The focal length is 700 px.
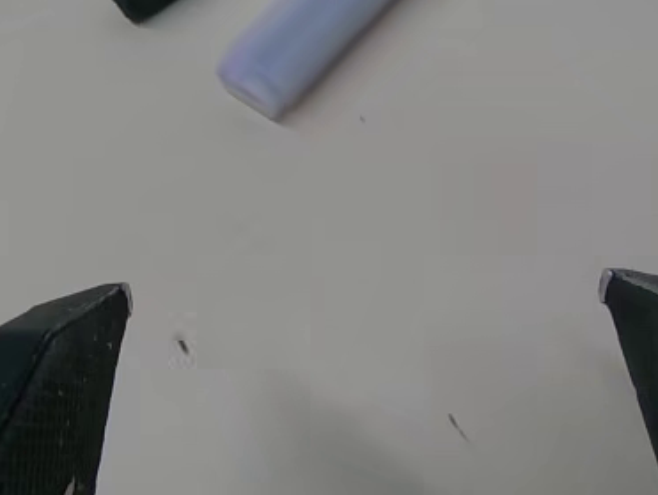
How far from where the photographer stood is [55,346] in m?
0.073

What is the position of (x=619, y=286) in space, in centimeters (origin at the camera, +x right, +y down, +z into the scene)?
(4.1, 0.6, 10.1)

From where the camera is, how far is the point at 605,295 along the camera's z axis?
0.106 m

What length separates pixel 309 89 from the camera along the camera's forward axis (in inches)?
8.53

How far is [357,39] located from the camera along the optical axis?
0.223 meters

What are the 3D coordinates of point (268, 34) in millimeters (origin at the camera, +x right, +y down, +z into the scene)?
(-19, -65, 212)

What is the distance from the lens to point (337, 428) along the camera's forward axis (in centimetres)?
15.7

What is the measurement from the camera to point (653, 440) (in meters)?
0.094

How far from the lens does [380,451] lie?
154mm

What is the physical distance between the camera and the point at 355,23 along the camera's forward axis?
217 mm

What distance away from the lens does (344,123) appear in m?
0.211

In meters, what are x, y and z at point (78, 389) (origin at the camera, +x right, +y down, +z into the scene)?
(-0.029, 0.016, 0.080)
